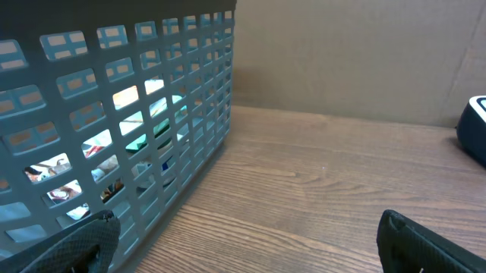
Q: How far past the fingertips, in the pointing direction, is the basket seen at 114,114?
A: 0.108 m
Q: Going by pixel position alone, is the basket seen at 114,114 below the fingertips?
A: no
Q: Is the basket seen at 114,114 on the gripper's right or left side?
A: left
